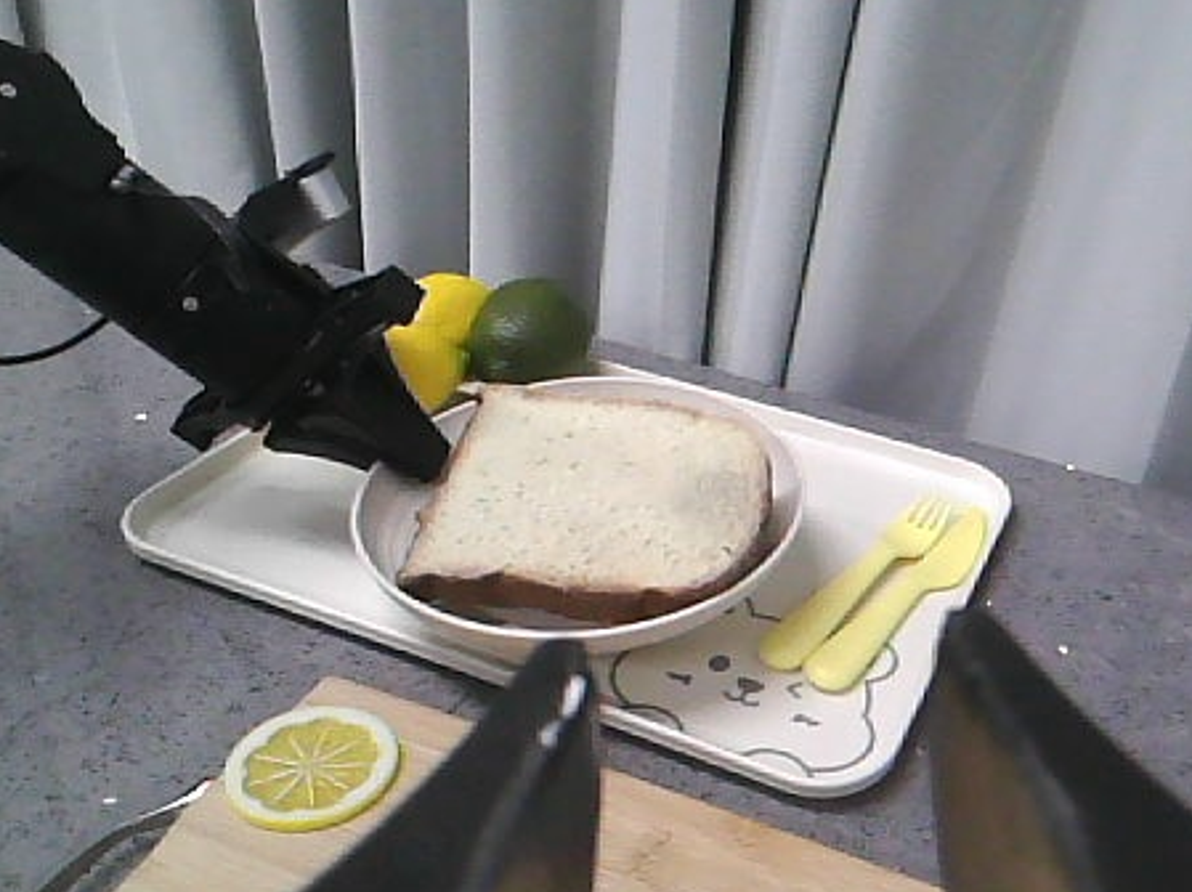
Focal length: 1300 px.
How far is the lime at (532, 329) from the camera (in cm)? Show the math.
Real size ~ 6.3 cm
Endpoints: (476, 329), (590, 329)
Apparent size = 590 - 476 = 114 px
Distance from the camera = focal length * real size / apparent size = 1300 * 6.3 / 114 = 71.8 cm
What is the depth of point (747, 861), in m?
0.45
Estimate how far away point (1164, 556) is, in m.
0.67
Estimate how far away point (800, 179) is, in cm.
74.0
